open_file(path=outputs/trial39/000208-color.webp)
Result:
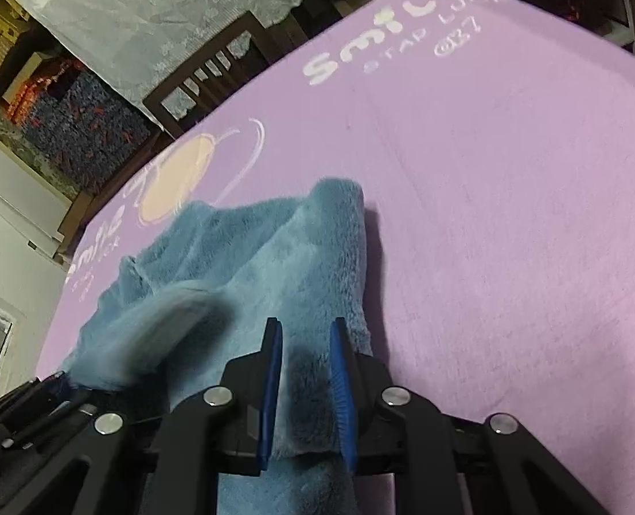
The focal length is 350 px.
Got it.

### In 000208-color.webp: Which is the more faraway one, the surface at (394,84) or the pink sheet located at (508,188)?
The surface at (394,84).

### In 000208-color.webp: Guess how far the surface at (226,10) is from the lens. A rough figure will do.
0.77 meters.

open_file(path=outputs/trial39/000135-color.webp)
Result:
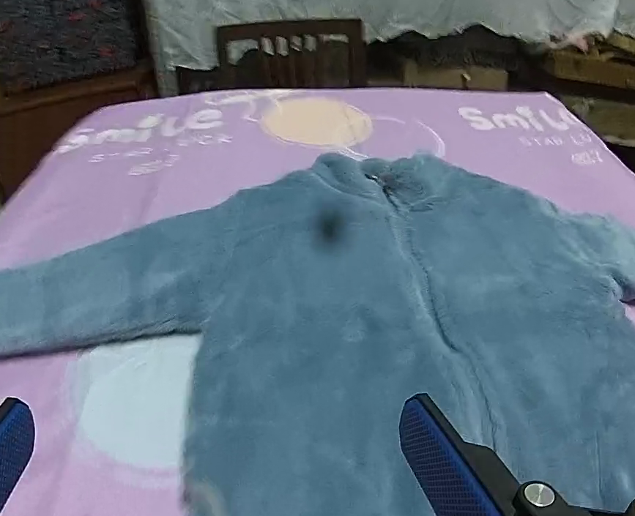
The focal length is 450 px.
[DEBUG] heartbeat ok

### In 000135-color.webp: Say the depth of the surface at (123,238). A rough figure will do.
0.37 meters.

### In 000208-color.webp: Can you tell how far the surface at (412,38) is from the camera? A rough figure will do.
0.31 meters.

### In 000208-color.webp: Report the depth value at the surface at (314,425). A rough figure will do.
0.12 meters.

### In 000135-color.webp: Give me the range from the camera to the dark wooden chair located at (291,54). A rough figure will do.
1.07 meters.

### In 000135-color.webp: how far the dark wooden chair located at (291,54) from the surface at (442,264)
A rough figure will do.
0.90 meters.

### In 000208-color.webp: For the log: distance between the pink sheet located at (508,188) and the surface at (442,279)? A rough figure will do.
0.06 meters.

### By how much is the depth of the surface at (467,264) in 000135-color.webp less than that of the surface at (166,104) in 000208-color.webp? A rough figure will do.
0.60 meters.

